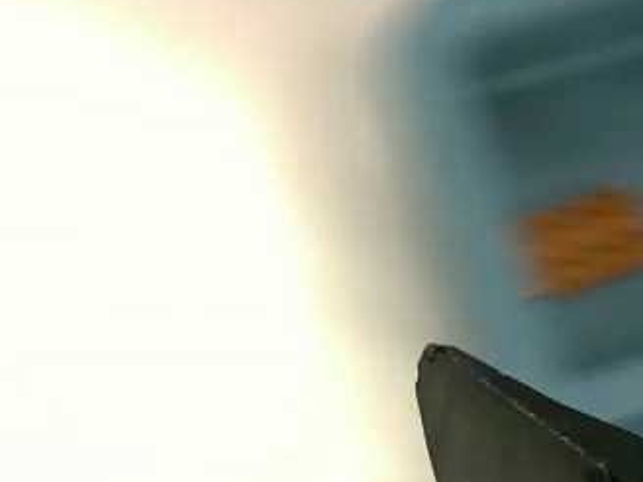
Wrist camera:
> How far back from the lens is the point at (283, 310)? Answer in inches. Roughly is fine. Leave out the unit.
12
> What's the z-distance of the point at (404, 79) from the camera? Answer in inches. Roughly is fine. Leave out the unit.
10
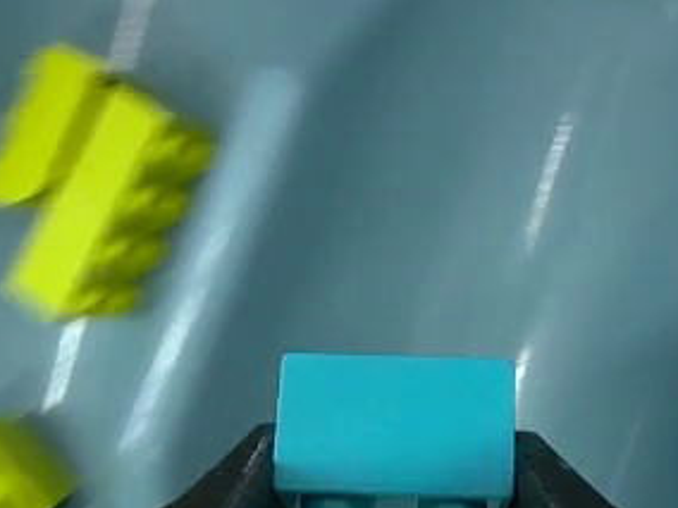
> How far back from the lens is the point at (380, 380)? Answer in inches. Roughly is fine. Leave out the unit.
5
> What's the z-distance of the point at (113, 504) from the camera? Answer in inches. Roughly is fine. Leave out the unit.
11
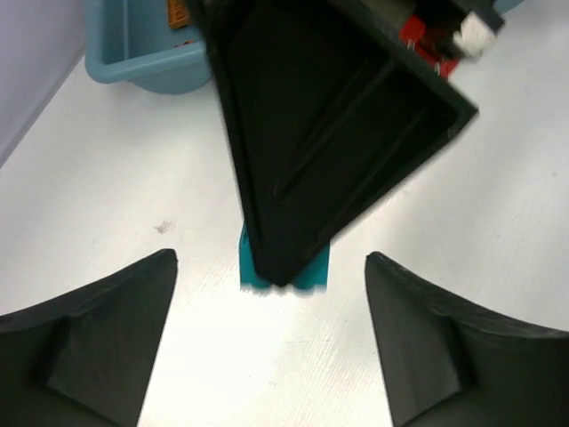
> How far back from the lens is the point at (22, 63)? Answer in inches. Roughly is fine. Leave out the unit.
18
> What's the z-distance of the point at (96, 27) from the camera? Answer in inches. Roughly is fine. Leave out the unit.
15
